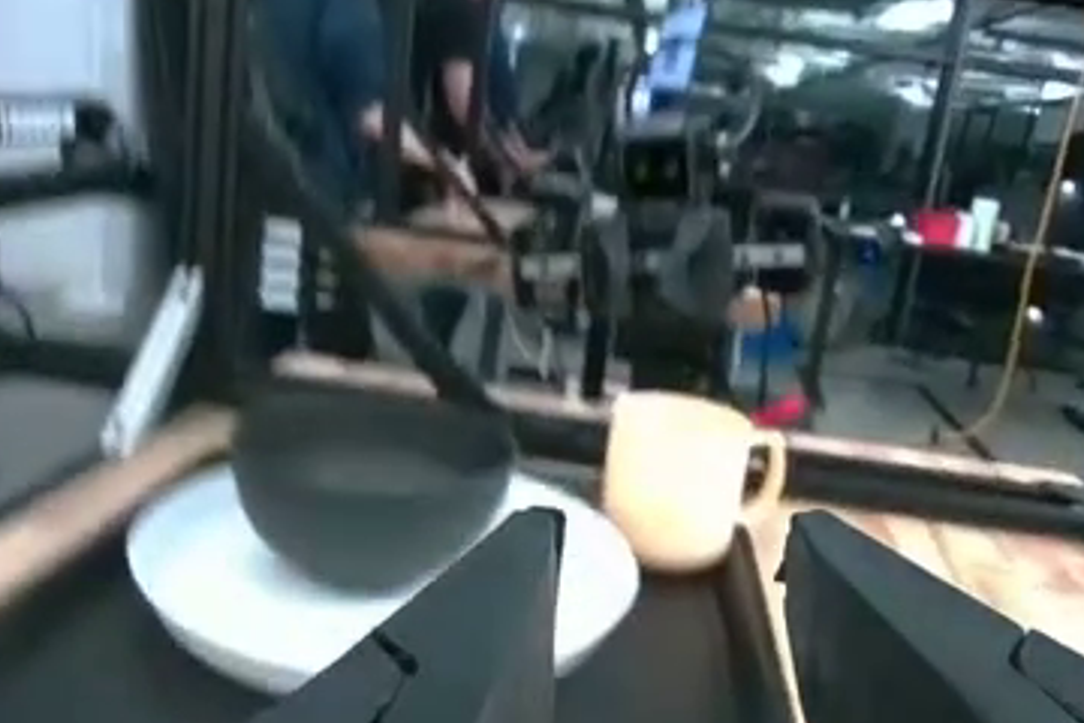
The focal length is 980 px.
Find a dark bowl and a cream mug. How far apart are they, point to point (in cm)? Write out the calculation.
Dark bowl: pixel (420, 459), depth ≈ 57.0 cm
Cream mug: pixel (682, 444), depth ≈ 57.4 cm
Difference in the image plane ≈ 15.3 cm
Depth difference = 57.4 - 57.0 = 0.4 cm
Total distance = sqrt(difference in the image plane^2 + depth difference^2) = sqrt(15.3^2 + 0.4^2) = 15.3 cm
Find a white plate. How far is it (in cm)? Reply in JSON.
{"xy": [254, 616], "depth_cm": 46.7}
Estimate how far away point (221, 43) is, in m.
0.713
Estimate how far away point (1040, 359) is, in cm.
427.8
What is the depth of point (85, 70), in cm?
370.8
